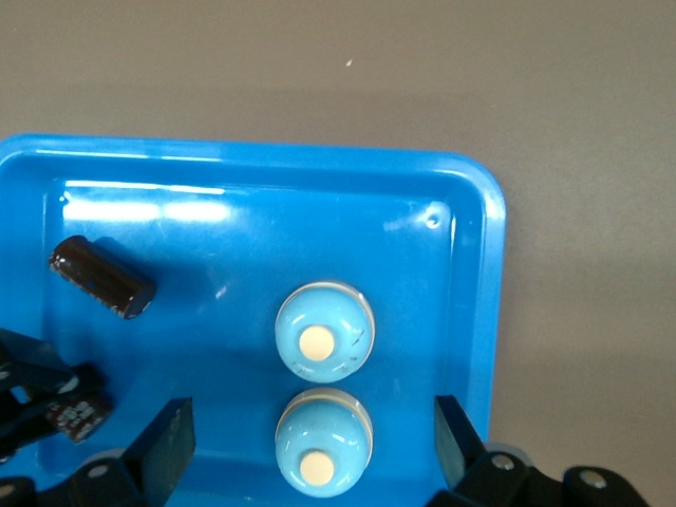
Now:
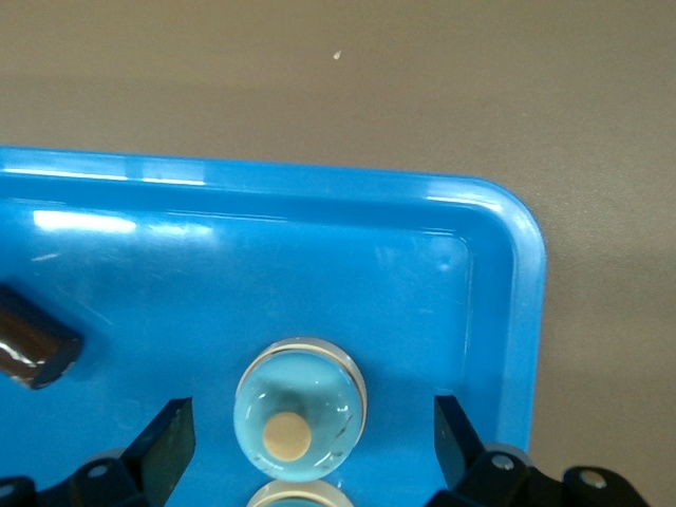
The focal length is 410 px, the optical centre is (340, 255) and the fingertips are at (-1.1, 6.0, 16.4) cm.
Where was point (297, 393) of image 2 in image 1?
[323, 313]
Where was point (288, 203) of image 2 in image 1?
[310, 175]
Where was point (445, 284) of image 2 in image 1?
[434, 237]
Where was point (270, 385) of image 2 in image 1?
[304, 308]
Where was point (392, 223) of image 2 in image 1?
[393, 191]
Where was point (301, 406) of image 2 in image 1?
[327, 322]
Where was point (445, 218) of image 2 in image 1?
[432, 186]
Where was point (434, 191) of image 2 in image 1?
[424, 164]
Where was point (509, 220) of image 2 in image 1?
[480, 186]
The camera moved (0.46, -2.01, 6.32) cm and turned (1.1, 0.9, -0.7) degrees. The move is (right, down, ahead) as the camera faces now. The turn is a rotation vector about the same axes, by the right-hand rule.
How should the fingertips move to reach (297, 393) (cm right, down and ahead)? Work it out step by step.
Match in image 1: (323, 313)
Lens distortion: small
Corrected for the turn = (323, 313) rotated by (-1.1, -0.9, 0.7) degrees = (316, 321)
Shift in y = 321 - 393 = -72 px
Pixels from centre = 321 - 255 = 66 px
Depth = (focal length · move down - pixels from centre · move ahead) / shift = (410 · (-2.01) - 66 · 6.32) / (-72) = (-824.1 - 417.12) / (-72) = -1241.22 / (-72) = 17.2 cm
Right of the camera = (x - centre x) · depth / focal length = (297 - 340) · 17.2 / 410 = -1.8 cm
Down from the camera = (y - centre y) · depth / focal length = (393 - 255) · 17.2 / 410 = 5.8 cm
Offset = (right, down, depth) - fingertips = (-1.8, 5.8, 17.2) - (-1.1, 6.0, 16.4) = (-0.7, -0.2, 0.8) cm
If I closed now, would that point be between the fingertips? maybe
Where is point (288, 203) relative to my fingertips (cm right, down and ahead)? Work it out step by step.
Match in image 1: (310, 175)
Lens distortion: small
Corrected for the turn = (310, 175) rotated by (-1.1, -0.9, 0.7) degrees = (305, 183)
Shift in y = 183 - 203 = -20 px
Pixels from centre = 183 - 255 = -72 px
Depth = (focal length · move down - pixels from centre · move ahead) / shift = (410 · (-2.01) - (-72) · 6.32) / (-20) = (-824.1 - (-455.04)) / (-20) = -369.06 / (-20) = 18.5 cm
Right of the camera = (x - centre x) · depth / focal length = (288 - 340) · 18.5 / 410 = -2.3 cm
Down from the camera = (y - centre y) · depth / focal length = (203 - 255) · 18.5 / 410 = -2.3 cm
Offset = (right, down, depth) - fingertips = (-2.3, -2.3, 18.5) - (-1.1, 6.0, 16.4) = (-1.2, -8.3, 2.1) cm
If I closed now, would that point be between the fingertips? no
